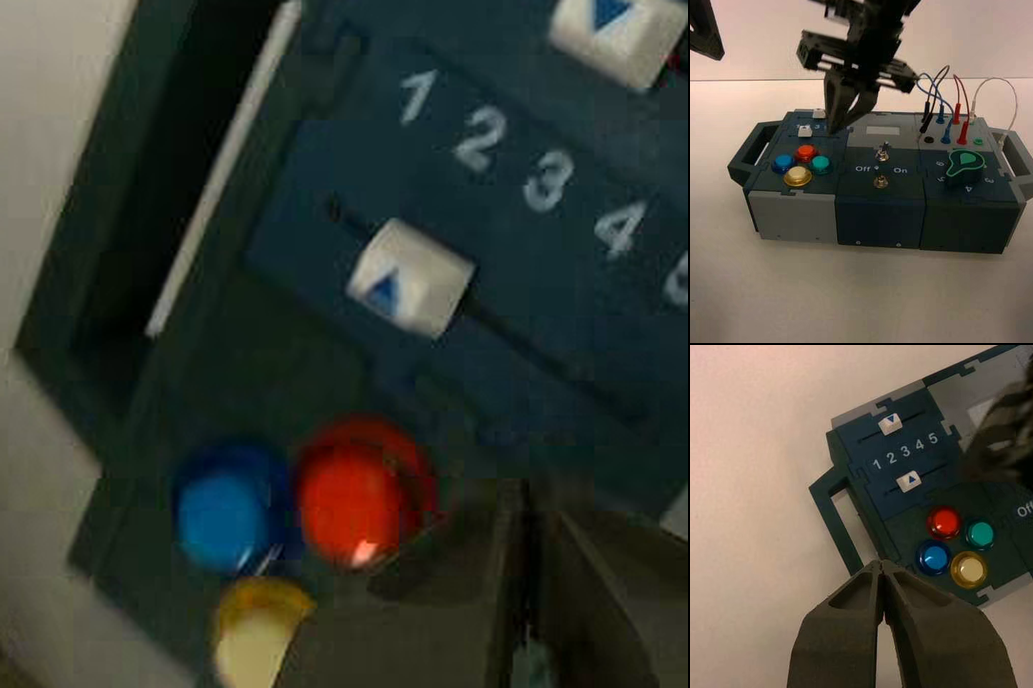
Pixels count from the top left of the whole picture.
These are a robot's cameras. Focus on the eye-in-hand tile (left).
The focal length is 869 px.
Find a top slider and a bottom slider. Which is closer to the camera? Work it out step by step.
Top slider: at (621, 23), depth: about 12.9 cm
Bottom slider: at (412, 278), depth: about 15.2 cm
Comparison: 12.9 < 15.2
Answer: top slider
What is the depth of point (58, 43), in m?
0.300
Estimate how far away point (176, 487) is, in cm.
19.6
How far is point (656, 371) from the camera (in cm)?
15.4
